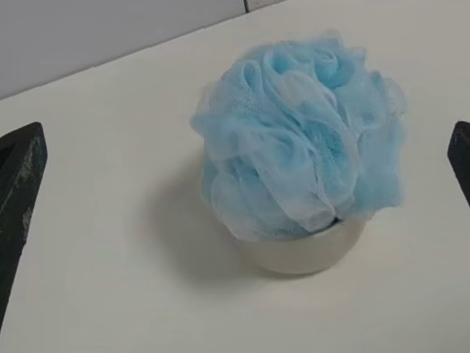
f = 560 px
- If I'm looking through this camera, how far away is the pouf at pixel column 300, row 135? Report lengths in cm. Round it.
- 31 centimetres.
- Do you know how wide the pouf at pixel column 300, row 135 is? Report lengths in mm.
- 118 millimetres wide.
